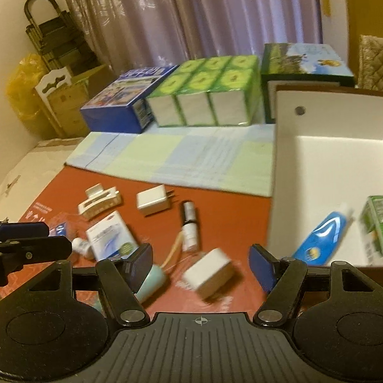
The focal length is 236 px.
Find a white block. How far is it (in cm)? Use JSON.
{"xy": [209, 270], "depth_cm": 26.0}
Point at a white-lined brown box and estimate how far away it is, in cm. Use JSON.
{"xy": [343, 115], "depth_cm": 37.8}
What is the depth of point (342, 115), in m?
0.380
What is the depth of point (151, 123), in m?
0.627
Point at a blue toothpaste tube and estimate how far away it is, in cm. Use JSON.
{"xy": [324, 236], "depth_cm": 27.8}
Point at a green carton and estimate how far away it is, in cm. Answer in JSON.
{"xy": [381, 229], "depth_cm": 22.0}
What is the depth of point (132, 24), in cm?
137.4
